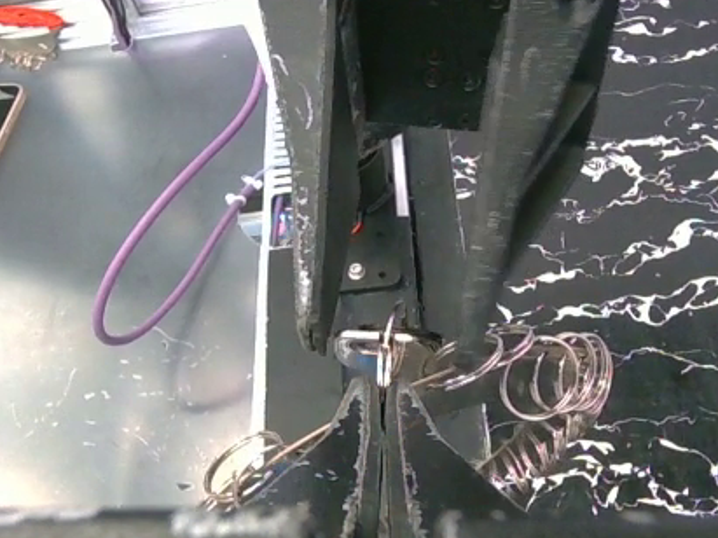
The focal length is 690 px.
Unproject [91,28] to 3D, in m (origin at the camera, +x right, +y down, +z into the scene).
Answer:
(-0.299, -0.269, 0.793)

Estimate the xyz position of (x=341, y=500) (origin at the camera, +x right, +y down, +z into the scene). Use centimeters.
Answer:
(-0.2, 2.8, 8.2)

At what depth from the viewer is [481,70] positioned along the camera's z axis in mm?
176

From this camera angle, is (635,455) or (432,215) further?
(432,215)

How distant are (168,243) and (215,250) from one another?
0.148ft

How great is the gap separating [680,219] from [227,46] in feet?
1.589

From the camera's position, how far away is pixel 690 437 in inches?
17.77

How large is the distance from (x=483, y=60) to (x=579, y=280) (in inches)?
15.28

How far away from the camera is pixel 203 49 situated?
0.744 m

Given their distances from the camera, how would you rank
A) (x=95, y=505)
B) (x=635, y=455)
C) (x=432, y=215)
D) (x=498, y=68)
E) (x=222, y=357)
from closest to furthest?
1. (x=498, y=68)
2. (x=635, y=455)
3. (x=95, y=505)
4. (x=222, y=357)
5. (x=432, y=215)

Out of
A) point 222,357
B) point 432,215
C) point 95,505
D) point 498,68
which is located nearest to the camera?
point 498,68

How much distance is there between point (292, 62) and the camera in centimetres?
14.8

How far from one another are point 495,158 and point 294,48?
0.159 ft

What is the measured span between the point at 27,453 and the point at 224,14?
49.5 cm

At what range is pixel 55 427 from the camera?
530mm

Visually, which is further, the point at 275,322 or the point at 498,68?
the point at 275,322

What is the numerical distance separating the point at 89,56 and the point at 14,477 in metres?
0.463

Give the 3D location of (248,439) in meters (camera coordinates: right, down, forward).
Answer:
(-0.080, 0.124, 0.497)

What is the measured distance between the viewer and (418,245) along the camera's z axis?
0.576 m

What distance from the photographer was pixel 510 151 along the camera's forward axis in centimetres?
13.9

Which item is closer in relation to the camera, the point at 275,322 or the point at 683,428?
the point at 683,428

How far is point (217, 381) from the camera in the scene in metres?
0.530

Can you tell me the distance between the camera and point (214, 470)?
0.475m
